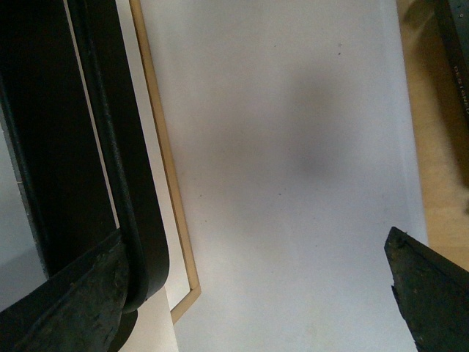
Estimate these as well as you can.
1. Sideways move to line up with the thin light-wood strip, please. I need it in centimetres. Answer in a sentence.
In the left-right direction, the thin light-wood strip is displaced from the claw by 7.8 cm to the left.
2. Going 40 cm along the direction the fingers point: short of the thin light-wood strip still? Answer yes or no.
no
